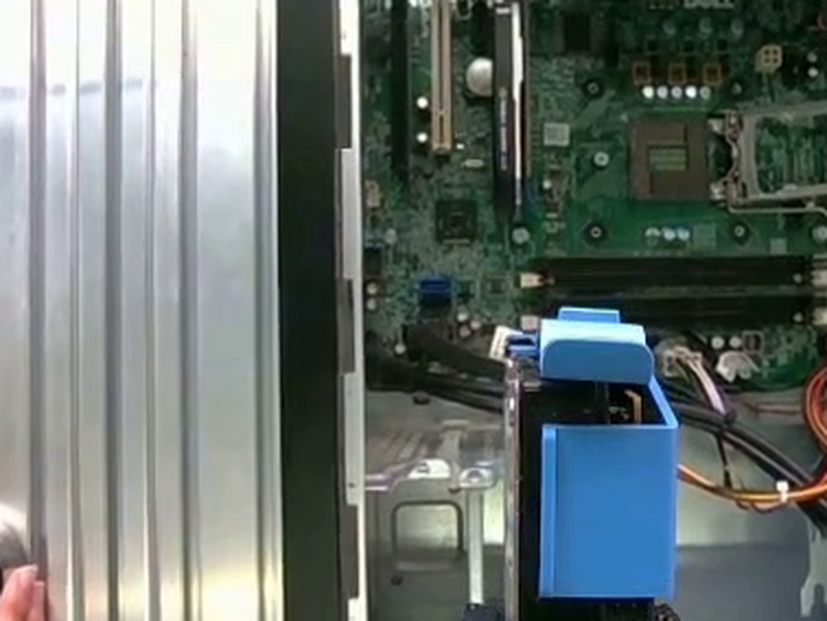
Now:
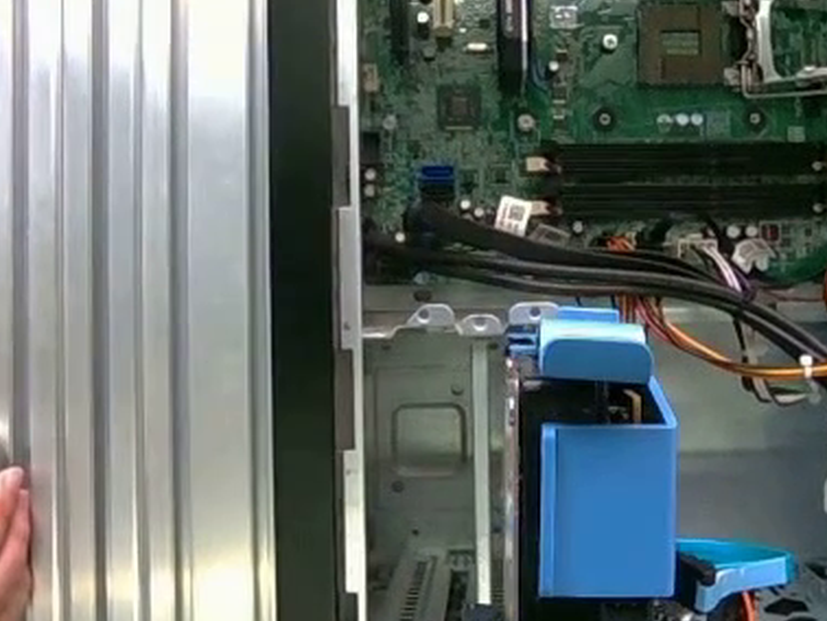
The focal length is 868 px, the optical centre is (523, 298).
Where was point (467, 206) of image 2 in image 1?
[463, 318]
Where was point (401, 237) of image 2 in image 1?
[401, 348]
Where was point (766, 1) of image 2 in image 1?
[751, 119]
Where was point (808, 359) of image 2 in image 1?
[784, 485]
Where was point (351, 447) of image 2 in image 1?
[354, 594]
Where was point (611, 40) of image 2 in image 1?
[602, 157]
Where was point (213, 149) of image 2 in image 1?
[222, 257]
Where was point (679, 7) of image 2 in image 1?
[667, 124]
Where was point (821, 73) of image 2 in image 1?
[803, 192]
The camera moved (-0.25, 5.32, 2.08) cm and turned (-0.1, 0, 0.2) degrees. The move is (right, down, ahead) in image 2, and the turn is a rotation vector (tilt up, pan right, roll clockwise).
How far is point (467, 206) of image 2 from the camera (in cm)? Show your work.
Match in image 1: (463, 318)
Lens distortion: small
Corrected for the turn = (463, 318) rotated by (0.1, 0, -0.2) degrees = (463, 317)
Shift in y = 317 - 206 = 111 px
Pixels from centre = 317 - 298 = 19 px
Depth = (focal length * move down - pixels from centre * move ahead) / shift = (868 * 5.32 - 19 * 2.08) / 111 = (4617.76 - 39.52) / 111 = 4578.24 / 111 = 41.2 cm
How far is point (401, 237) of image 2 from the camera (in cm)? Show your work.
Match in image 1: (401, 348)
Lens distortion: small
Corrected for the turn = (401, 348) rotated by (0.1, 0, -0.2) degrees = (401, 347)
Shift in y = 347 - 237 = 110 px
Pixels from centre = 347 - 298 = 49 px
Depth = (focal length * move down - pixels from centre * move ahead) / shift = (868 * 5.32 - 49 * 2.08) / 110 = (4617.76 - 101.92) / 110 = 4515.84 / 110 = 41.1 cm
